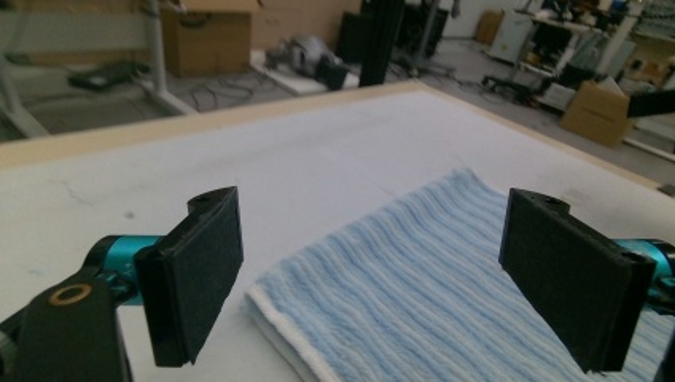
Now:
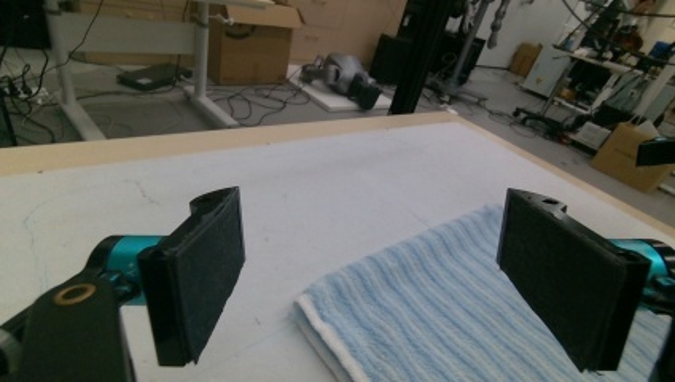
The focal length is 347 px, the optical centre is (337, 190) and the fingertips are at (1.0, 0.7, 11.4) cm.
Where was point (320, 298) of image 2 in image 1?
[275, 286]
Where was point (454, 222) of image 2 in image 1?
[421, 190]
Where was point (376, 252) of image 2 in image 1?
[337, 229]
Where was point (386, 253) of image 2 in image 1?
[348, 230]
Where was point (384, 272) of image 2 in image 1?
[346, 251]
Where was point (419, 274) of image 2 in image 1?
[385, 248]
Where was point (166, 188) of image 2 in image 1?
[97, 186]
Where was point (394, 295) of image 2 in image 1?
[358, 273]
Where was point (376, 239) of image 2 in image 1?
[337, 216]
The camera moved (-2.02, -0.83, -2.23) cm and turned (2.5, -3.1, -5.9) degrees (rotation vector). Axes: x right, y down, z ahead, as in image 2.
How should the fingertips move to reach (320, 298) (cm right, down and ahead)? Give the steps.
In image 1: (275, 286)
Lens distortion: small
Corrected for the turn = (275, 286) rotated by (-2.5, 3.1, 5.9) degrees = (283, 296)
Shift in x = 283 - 320 = -37 px
Pixels from centre = 283 - 337 = -54 px
Depth = (focal length * move right - pixels from centre * move ahead) / shift = (347 * (-2.02) - (-54) * (-2.23)) / (-37) = (-700.94 - 120.42) / (-37) = -821.36 / (-37) = 22.2 cm
Right of the camera = (x - centre x) * depth / focal length = (320 - 337) * 22.2 / 347 = -1.1 cm
Down from the camera = (y - centre y) * depth / focal length = (298 - 190) * 22.2 / 347 = 6.9 cm
Offset = (right, down, depth) - fingertips = (-1.1, 6.9, 22.2) - (1.0, 0.7, 11.4) = (-2.1, 6.2, 10.8) cm
Would the fingertips close on that exact spot? no
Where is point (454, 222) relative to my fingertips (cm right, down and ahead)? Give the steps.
In image 1: (421, 190)
Lens distortion: small
Corrected for the turn = (421, 190) rotated by (-2.5, 3.1, 5.9) degrees = (440, 215)
Shift in x = 440 - 454 = -14 px
Pixels from centre = 440 - 337 = 103 px
Depth = (focal length * move right - pixels from centre * move ahead) / shift = (347 * (-2.02) - 103 * (-2.23)) / (-14) = (-700.94 - (-229.69)) / (-14) = -471.25 / (-14) = 33.7 cm
Right of the camera = (x - centre x) * depth / focal length = (454 - 337) * 33.7 / 347 = 11.4 cm
Down from the camera = (y - centre y) * depth / focal length = (222 - 190) * 33.7 / 347 = 3.1 cm
Offset = (right, down, depth) - fingertips = (11.4, 3.1, 33.7) - (1.0, 0.7, 11.4) = (10.4, 2.4, 22.3) cm
Would the fingertips close on that exact spot? no
